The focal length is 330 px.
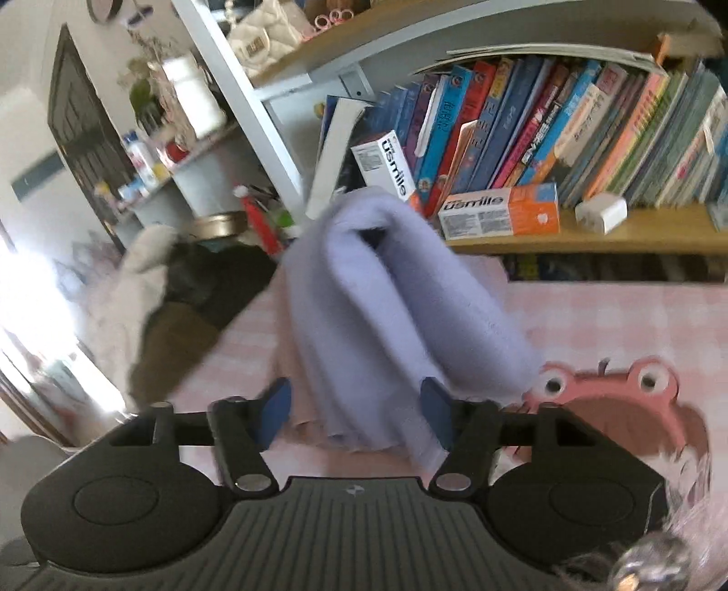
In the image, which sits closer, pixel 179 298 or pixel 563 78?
pixel 563 78

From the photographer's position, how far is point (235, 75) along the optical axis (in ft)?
1.16

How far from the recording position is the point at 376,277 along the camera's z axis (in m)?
0.20

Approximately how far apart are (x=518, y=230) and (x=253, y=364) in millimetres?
383

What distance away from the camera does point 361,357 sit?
0.26 meters

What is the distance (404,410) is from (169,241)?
0.73 meters

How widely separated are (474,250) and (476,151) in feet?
0.40

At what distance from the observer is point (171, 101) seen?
1.402 ft

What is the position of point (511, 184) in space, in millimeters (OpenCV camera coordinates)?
(195, -145, 367)

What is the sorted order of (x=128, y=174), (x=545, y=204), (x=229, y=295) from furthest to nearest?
(x=128, y=174), (x=229, y=295), (x=545, y=204)

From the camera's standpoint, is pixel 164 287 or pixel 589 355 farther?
pixel 164 287

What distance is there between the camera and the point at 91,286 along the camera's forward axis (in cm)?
201.1

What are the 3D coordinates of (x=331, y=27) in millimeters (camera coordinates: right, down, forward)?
(-22, -291, 272)

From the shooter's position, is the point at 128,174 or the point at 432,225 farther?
the point at 128,174

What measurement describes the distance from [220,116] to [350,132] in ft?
0.77

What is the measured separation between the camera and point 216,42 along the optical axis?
1.049 ft

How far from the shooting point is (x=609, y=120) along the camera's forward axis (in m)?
0.25

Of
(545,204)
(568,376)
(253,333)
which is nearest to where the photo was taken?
(568,376)

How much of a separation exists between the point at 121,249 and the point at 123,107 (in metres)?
1.41

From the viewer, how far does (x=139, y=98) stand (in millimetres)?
786

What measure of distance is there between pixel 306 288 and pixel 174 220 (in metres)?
0.99

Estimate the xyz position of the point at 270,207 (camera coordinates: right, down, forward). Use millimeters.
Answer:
(-194, -227, 771)

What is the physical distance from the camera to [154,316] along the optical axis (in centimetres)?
59.2
